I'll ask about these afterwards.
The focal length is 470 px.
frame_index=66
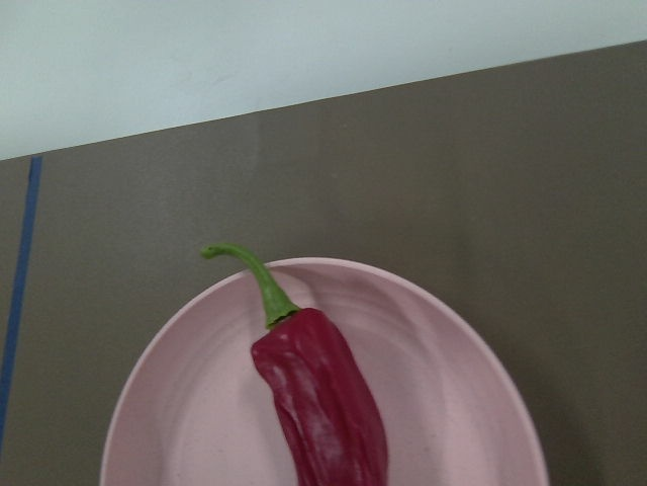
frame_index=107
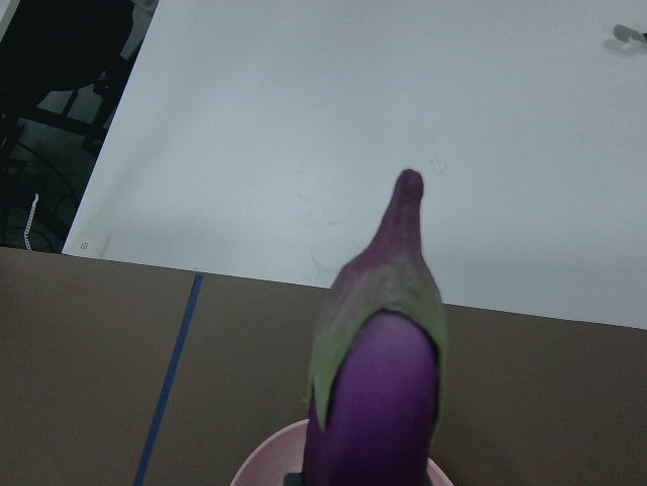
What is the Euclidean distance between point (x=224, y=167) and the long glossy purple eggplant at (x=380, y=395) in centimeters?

59.1

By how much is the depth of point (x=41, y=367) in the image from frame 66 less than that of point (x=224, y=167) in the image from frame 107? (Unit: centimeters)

36.6

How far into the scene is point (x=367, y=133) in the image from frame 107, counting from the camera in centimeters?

57.3

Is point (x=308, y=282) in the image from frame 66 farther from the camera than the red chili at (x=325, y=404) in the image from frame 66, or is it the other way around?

point (x=308, y=282) in the image from frame 66

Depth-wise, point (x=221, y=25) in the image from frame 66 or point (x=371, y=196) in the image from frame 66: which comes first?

point (x=371, y=196) in the image from frame 66

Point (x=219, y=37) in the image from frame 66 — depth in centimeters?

42.8

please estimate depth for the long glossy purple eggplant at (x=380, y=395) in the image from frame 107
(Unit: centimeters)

10.4

